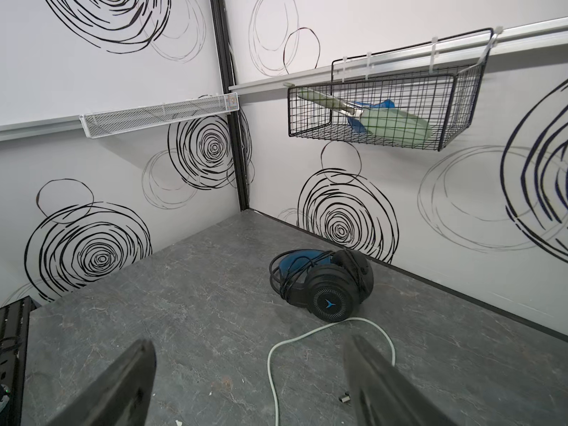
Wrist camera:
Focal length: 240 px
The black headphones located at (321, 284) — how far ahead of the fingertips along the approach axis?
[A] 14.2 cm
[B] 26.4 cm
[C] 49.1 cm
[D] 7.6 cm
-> B
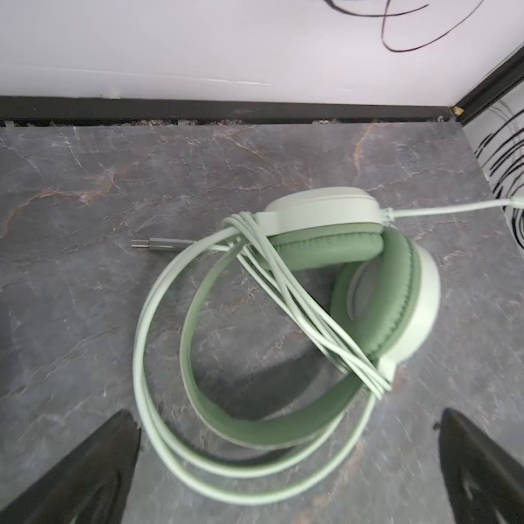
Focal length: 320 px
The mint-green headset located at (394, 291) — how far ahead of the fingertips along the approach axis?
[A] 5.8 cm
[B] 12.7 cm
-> B
